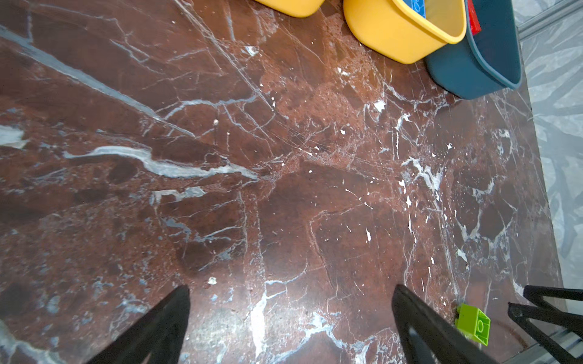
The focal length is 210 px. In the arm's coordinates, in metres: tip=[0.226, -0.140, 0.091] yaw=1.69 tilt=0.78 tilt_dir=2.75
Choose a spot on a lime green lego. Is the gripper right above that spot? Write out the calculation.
Lime green lego: pixel (472, 322)
Where the gripper would land: (244, 266)
Offset right in the image ~ 0.290 m
Offset up in the image ~ -0.086 m
Image right, in the arm's axes = (cos(yaw), sin(yaw)) = (cos(1.69), sin(1.69)) = (-0.119, 0.993)
Image up, in the arm's axes = (-sin(yaw), cos(yaw)) = (-0.993, -0.119)
Move = offset right * image right + offset up * image up = 0.290 * (-0.119, 0.993) + (-0.086) * (-0.993, -0.119) = (0.051, 0.298) m
Target = tip + move = (0.226, -0.140) + (0.051, 0.298) = (0.277, 0.158) m
Length of the move = sqrt(0.051**2 + 0.298**2) = 0.302 m
Lined up (within 0.02 m)? 0.302 >= 0.02, so no
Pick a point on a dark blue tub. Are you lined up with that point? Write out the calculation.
Dark blue tub: pixel (474, 67)
Where the gripper would land: (244, 266)
Offset right in the image ~ 0.297 m
Offset up in the image ~ 0.229 m
Image right, in the arm's axes = (cos(yaw), sin(yaw)) = (cos(1.69), sin(1.69)) = (-0.119, 0.993)
Image up, in the arm's axes = (-sin(yaw), cos(yaw)) = (-0.993, -0.119)
Move = offset right * image right + offset up * image up = 0.297 * (-0.119, 0.993) + 0.229 * (-0.993, -0.119) = (-0.263, 0.268) m
Target = tip + move = (0.226, -0.140) + (-0.263, 0.268) = (-0.037, 0.128) m
Length of the move = sqrt((-0.263)**2 + 0.268**2) = 0.375 m
Lined up (within 0.02 m)? 0.375 >= 0.02, so no
